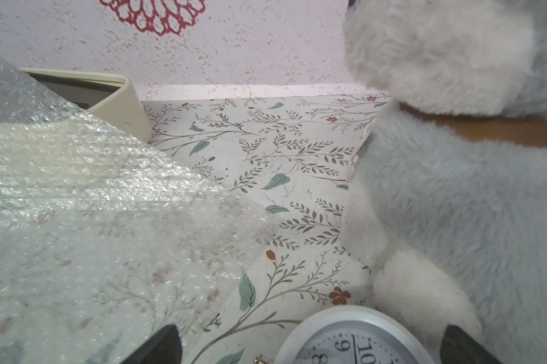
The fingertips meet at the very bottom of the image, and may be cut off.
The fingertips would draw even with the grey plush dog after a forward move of 35 millimetres.
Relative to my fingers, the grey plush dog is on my right.
